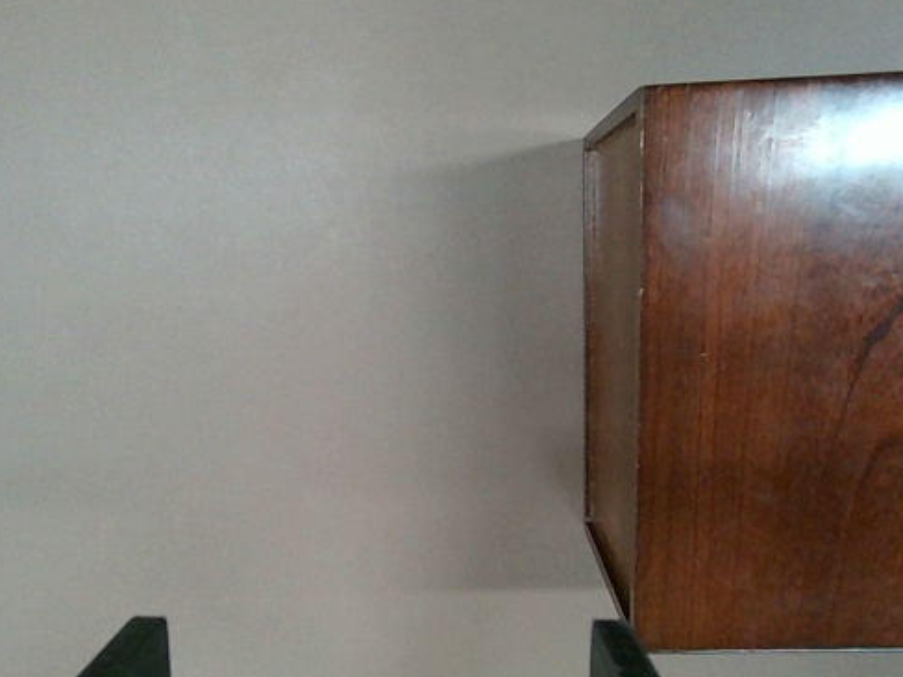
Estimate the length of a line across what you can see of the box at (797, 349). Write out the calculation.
Physical span ≈ 34.0 cm
Edges: (796, 79), (799, 647)
Apparent span = sqrt((799 - 796)^2 + (647 - 79)^2) = 568 px
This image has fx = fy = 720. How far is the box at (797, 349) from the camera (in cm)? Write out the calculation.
Depth = focal length * physical span / apparent span = 720 * 34.0 / 568 = 43.1 cm
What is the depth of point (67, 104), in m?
0.621
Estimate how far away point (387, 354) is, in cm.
64.8
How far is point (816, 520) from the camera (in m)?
0.434
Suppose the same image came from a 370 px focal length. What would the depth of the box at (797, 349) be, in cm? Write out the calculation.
Depth = focal length * physical span / apparent span = 370 * 34.0 / 568 = 22.1 cm
